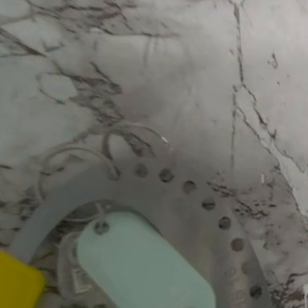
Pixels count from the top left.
(1) Estimate the true distance between the spot at pixel (169, 197) and the spot at pixel (223, 156). [mm] Roughly is fine. Write numbers in words.
Solution: Twenty-three millimetres.
(2) From the spot at pixel (190, 178), how far is the mint-green key near (145, 280), in mm? Roughly is fine. Write numbers in words.
Solution: Thirty-five millimetres.
(3) Tell me how far into the scene the spot at pixel (190, 178) sits, measured from the camera. [mm] Roughly is fine. Write numbers in words.
Solution: One hundred forty-five millimetres.
(4) the depth at the spot at pixel (288, 55), in mm? Roughly is fine. Write numbers in words.
Solution: One hundred fifty-one millimetres.
(5) For the log: distance between the spot at pixel (269, 47) and the spot at pixel (38, 196), in mm? Roughly is fine. Write numbers in words.
Solution: Ninety-three millimetres.
(6) Check if the mint-green key near (145, 280) is closer to camera than the spot at pixel (85, 55). Reply YES or NO.
Solution: YES.
(7) How far into the scene is the spot at pixel (38, 196), counting from the camera, in mm? Roughly is fine. Write numbers in words.
Solution: One hundred fifty millimetres.
(8) Is the spot at pixel (223, 156) nearer than 70 millimetres to the camera or not? Reply YES or NO.
Solution: NO.
